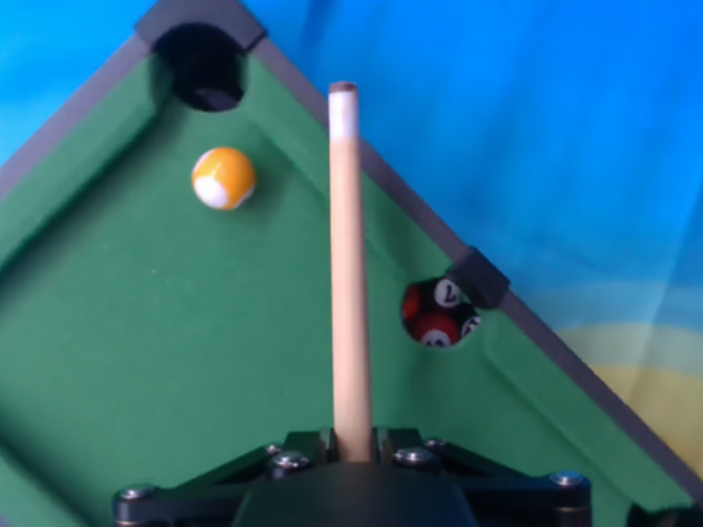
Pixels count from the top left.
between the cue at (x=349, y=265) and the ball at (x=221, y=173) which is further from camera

the ball

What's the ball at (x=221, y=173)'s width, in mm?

roughly 25 mm

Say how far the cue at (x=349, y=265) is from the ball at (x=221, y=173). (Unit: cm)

roughly 11.2 cm

